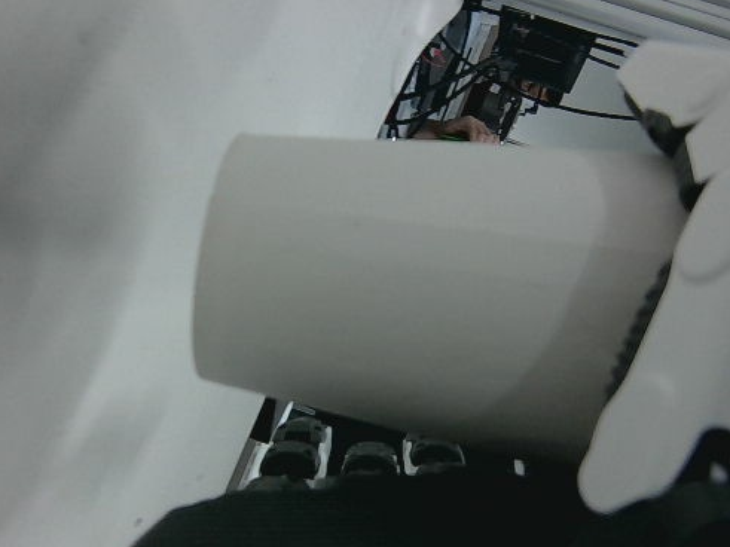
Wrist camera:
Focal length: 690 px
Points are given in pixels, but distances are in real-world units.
The point at (9, 302) and the point at (222, 415) are 0.243 m apart.
The camera is separated from the point at (552, 167) by 0.114 m.
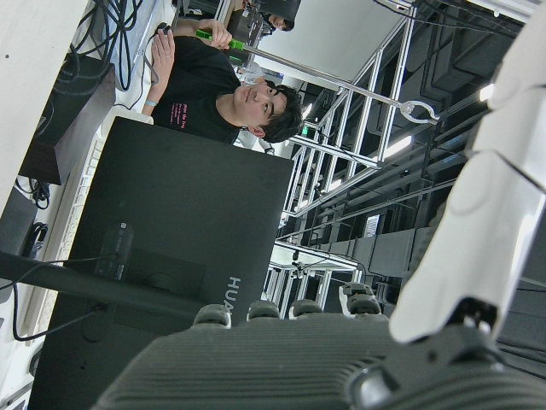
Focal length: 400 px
The point at (255, 104) and the point at (209, 110) are 0.194 m apart.
The camera is separated from the point at (209, 110) by 1.442 m.
